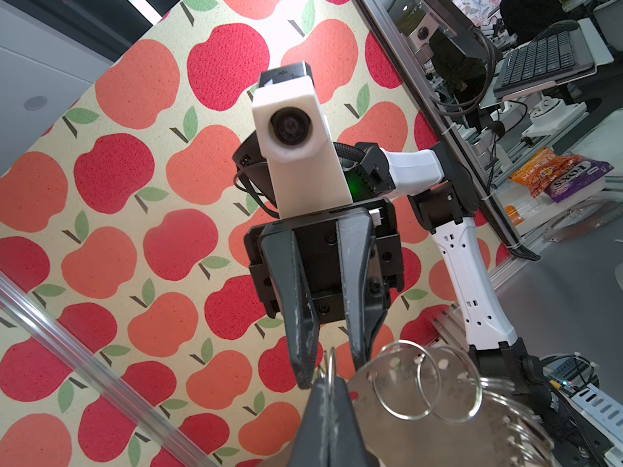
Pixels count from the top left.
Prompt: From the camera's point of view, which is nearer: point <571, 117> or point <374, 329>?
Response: point <374, 329>

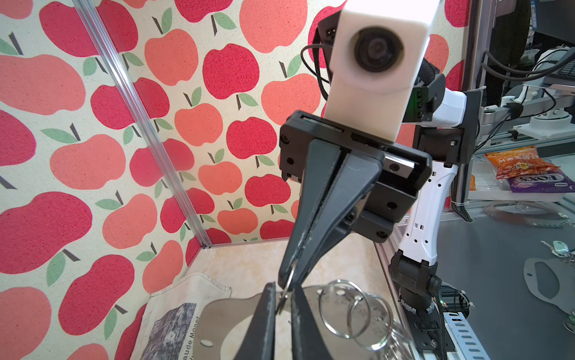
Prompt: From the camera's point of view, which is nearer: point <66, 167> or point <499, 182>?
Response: point <66, 167>

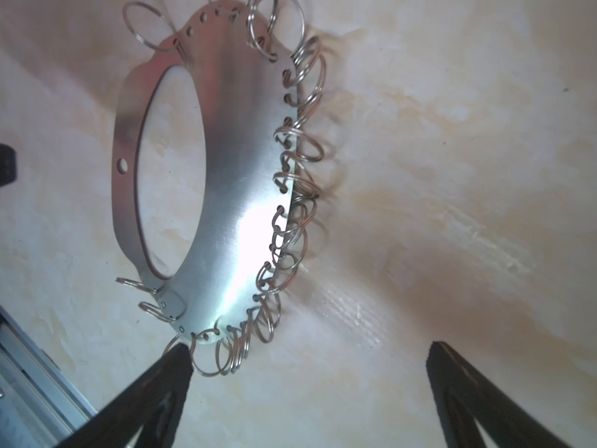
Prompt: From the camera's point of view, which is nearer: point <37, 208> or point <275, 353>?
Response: point <275, 353>

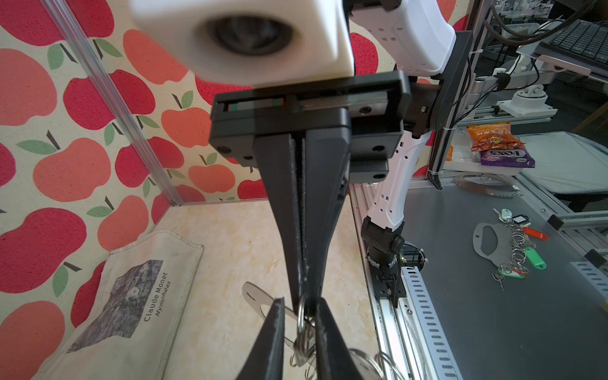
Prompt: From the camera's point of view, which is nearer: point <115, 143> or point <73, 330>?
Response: point <73, 330>

